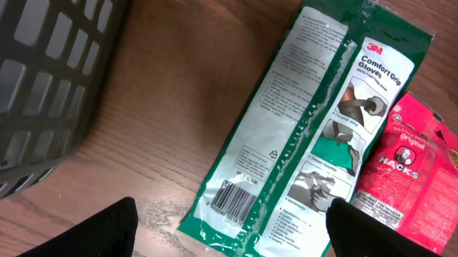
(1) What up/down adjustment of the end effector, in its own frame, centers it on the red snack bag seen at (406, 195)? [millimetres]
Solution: 78 mm down
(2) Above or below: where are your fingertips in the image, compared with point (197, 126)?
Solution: below
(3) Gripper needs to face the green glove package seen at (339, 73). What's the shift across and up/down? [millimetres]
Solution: 108 mm to the right, 21 mm up
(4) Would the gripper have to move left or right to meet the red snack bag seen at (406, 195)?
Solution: right
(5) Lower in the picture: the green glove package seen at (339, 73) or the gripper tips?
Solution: the gripper tips
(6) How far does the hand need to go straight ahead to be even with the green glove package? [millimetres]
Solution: 159 mm
